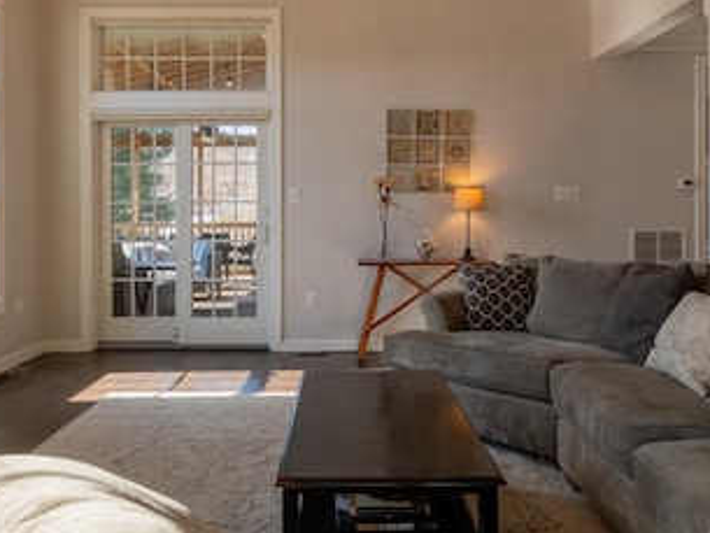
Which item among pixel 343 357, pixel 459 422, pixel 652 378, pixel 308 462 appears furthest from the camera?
pixel 343 357

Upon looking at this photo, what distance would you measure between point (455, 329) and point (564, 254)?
2.06 meters

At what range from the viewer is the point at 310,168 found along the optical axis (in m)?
5.41

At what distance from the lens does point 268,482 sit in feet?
9.48

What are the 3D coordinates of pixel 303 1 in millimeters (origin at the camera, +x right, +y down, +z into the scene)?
(-408, -2109, 5303)

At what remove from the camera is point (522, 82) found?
5446 millimetres

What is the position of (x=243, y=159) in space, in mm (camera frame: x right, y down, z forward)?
(-910, -879, 5524)

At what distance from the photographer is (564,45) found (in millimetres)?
5427

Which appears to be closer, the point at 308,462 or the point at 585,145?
the point at 308,462

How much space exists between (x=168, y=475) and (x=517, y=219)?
11.6ft

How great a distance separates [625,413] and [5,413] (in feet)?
10.6

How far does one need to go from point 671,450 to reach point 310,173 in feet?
12.5

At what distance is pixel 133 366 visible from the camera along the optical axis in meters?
4.99

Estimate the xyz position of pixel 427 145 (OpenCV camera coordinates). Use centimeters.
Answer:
(57, -98, 546)

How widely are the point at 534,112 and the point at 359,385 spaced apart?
348 centimetres

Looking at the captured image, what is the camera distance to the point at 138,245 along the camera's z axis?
5.59 metres

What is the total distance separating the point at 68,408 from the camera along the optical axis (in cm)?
397

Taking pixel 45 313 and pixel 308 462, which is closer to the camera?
pixel 308 462

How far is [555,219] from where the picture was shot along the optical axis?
5556 mm

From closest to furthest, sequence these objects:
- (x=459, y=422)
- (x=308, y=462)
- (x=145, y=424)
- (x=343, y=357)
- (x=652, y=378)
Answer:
(x=308, y=462), (x=459, y=422), (x=652, y=378), (x=145, y=424), (x=343, y=357)

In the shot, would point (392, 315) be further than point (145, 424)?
Yes

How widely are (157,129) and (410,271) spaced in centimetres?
235

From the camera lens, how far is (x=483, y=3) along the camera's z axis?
5.39 meters
